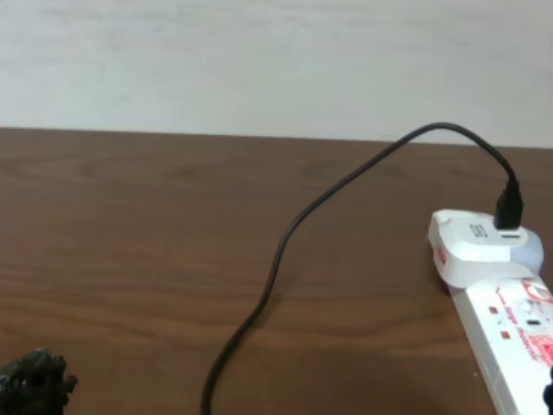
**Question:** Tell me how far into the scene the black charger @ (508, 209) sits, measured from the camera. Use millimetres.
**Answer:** Roughly 330 millimetres.

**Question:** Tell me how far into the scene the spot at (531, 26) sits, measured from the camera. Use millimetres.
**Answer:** Roughly 542 millimetres.

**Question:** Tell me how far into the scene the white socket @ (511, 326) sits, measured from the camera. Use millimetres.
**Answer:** Roughly 302 millimetres.

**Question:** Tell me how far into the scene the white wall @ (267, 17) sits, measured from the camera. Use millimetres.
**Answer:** Roughly 553 millimetres.

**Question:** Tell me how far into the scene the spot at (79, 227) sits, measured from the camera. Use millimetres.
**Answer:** Roughly 440 millimetres.

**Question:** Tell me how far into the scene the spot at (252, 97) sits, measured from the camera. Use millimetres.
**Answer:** Roughly 601 millimetres.

